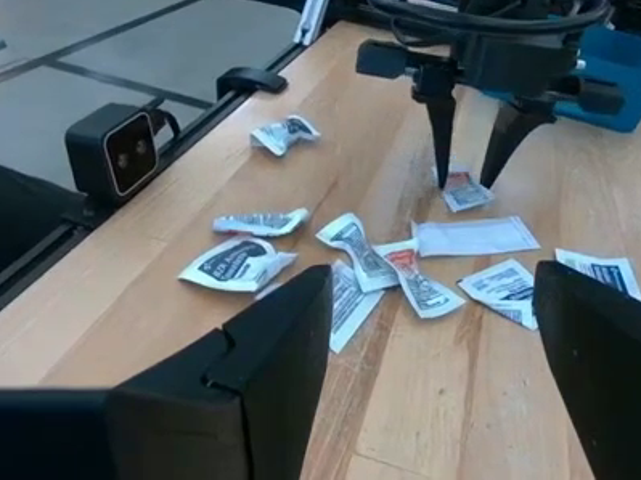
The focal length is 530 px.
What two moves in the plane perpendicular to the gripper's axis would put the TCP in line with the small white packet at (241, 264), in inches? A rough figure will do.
4 inches to the left, 3 inches down.
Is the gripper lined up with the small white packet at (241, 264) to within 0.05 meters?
Nope.
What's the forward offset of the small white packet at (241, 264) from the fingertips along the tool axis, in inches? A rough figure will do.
Approximately 6 inches.
